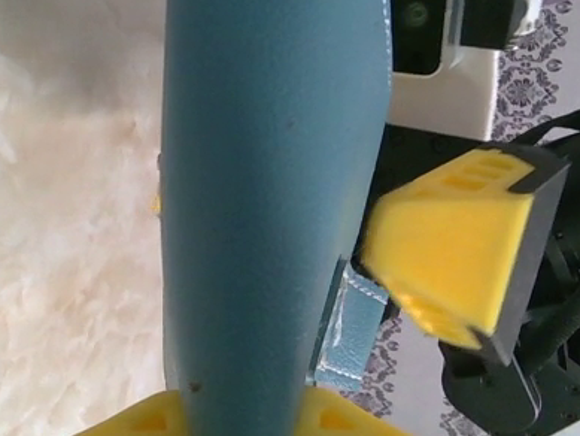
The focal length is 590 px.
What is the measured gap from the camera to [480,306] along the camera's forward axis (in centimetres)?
14.2

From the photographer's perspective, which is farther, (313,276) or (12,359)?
(12,359)

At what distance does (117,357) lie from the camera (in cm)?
30.4

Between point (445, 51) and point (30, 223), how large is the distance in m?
0.168

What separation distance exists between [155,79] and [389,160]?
0.498 ft

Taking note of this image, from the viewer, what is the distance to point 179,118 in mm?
60

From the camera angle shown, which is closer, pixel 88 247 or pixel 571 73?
pixel 88 247

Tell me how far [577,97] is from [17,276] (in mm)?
609

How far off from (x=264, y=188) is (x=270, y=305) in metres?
0.012

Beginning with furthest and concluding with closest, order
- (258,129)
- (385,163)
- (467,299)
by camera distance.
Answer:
1. (385,163)
2. (467,299)
3. (258,129)

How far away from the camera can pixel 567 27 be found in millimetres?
634

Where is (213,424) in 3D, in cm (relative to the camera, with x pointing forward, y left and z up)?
(6.4, 0.8, -2.3)

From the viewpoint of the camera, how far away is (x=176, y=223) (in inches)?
2.48

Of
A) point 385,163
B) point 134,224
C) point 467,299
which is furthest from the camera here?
point 134,224

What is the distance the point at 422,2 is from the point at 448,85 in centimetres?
3.0

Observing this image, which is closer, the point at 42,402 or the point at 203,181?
the point at 203,181

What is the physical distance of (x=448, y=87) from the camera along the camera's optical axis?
0.210 m

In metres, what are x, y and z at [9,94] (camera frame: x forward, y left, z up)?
(0.206, 0.103, 0.045)

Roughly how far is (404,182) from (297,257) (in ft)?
0.498

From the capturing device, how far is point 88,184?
26.0 cm

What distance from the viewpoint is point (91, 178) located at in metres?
0.261

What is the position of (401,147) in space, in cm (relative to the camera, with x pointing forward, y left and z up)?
(21.1, -3.9, 2.5)

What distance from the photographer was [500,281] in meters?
0.142
